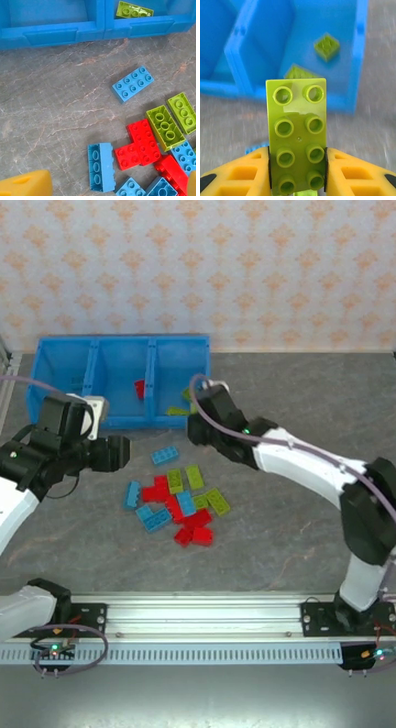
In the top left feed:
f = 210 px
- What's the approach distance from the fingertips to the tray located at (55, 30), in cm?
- ~23.5 cm
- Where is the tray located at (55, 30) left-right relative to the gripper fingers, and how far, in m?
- left 0.090 m
